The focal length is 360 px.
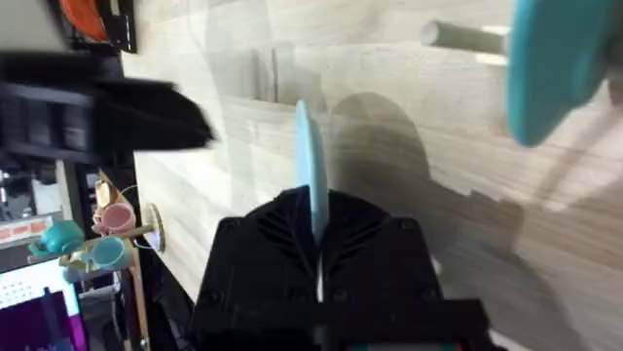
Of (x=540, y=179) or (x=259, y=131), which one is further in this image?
(x=259, y=131)

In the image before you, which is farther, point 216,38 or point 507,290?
point 216,38

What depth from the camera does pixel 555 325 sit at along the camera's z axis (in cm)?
16.5

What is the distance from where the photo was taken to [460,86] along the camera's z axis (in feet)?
0.60

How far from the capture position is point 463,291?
200 mm

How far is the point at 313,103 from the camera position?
27.8 cm

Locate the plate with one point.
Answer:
(311, 175)

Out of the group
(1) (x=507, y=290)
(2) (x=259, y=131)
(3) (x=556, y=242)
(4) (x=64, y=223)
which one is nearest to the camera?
(3) (x=556, y=242)

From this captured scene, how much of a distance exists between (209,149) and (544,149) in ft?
1.25

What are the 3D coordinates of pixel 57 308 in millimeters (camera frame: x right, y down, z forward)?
(-1061, 569, 1463)

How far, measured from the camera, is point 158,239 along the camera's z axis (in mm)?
719

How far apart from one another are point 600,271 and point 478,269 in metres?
0.05

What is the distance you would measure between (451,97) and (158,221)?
2.169ft

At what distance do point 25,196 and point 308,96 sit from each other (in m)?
5.04

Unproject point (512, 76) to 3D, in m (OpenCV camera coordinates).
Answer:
(0.035, -0.017, 0.063)

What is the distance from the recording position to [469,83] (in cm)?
17.9

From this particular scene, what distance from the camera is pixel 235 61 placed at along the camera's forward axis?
1.208ft

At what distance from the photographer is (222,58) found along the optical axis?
389mm
